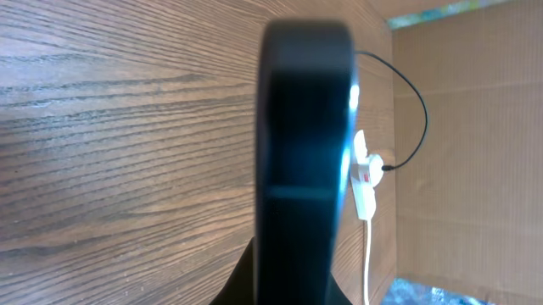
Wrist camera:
how far is pixel (x=367, y=79) from pixel (x=112, y=47) in real life

Approximately 0.599 m

What's the camera's distance to pixel (x=459, y=84)?

Approximately 0.759 m

is the camera less than 1 m away from pixel (x=367, y=79)
Answer yes or no.

Yes

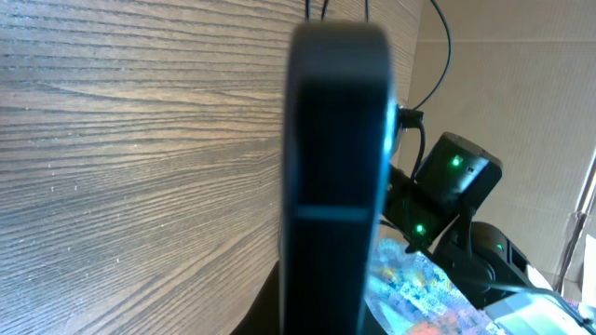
how far is pixel (x=165, y=300) from pixel (x=579, y=174) in real life

Approximately 0.875 m

What's the camera's distance to pixel (x=399, y=42)?

Approximately 0.702 m

is the camera less than 0.3 m away from pixel (x=67, y=61)
Answer yes or no.

Yes

